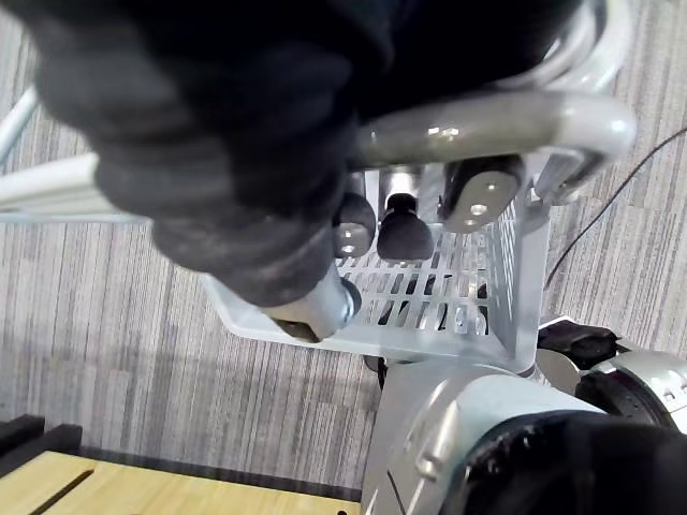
**how much farther is the white slotted plastic basket near (451, 311) compared to the basket handle near (483, 122)
Report lengths in centimeters. Roughly is fine.**
About 19 cm

**Where along the depth axis is point (565, 367), counting from the camera? Report lengths in centimeters. Roughly is fine.**
About 31 cm

**What distance separates point (212, 395) from the camera? Report lengths in centimeters. Roughly is fine.**
About 71 cm

**Taking depth into account, what's the distance between the basket handle near (483, 122) and the white slotted plastic basket near (451, 311)? Report lengths in centimeters. Roughly is fine.**
About 21 cm

**Which of point (191, 352) and point (612, 446) is at the greater distance from the camera?**
Point (191, 352)

